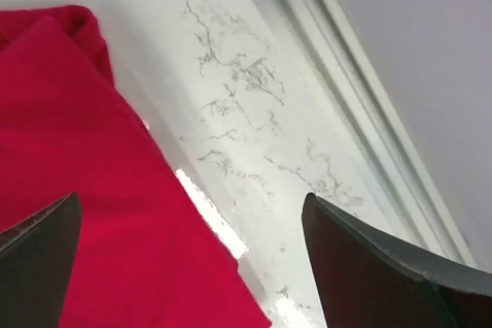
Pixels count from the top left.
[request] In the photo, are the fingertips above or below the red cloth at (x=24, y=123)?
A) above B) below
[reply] B
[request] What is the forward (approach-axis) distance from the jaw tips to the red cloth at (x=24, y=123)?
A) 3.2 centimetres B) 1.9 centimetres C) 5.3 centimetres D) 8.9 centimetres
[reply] C
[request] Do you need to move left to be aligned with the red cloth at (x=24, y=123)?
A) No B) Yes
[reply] B
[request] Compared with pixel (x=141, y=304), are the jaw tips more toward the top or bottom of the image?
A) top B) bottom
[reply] A
